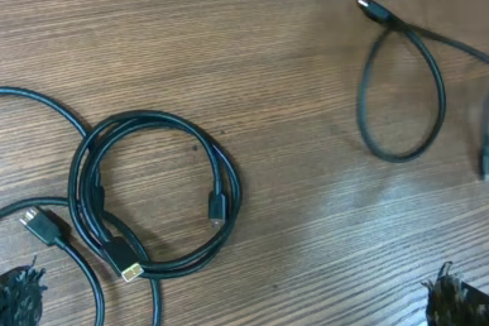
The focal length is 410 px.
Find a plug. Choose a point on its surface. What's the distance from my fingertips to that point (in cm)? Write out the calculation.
Where the fingertips would meet: pixel (237, 294), depth: about 9.5 cm
Plug: pixel (219, 206), depth: about 29.6 cm
Forward = object depth - fingertip depth = 29.6 - 9.5 = 20.1 cm
Right of the fingertips: about -1.5 cm
Down from the fingertips: about 0.8 cm
Distance = sqrt(forward^2 + right^2 + down^2) = sqrt(20.1^2 + (-1.5)^2 + 0.8^2) = 20.2 cm
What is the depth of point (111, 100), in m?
0.302
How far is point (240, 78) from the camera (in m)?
0.335
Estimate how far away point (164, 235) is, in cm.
29.4
